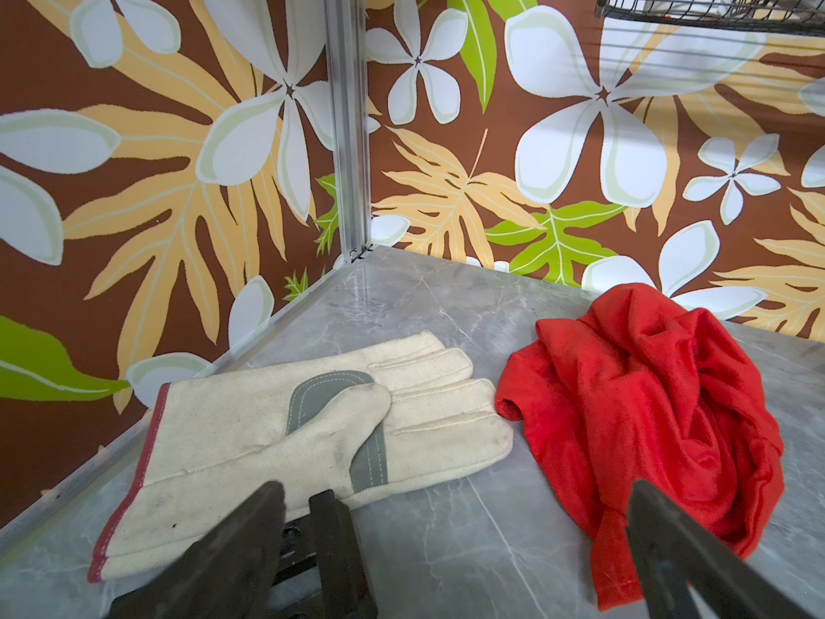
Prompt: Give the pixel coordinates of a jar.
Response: I can't answer that: there isn't a jar in the photo.

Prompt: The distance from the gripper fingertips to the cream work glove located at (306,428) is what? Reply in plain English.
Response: Measured at the fingertips, my distance to the cream work glove located at (306,428) is 0.180 metres.

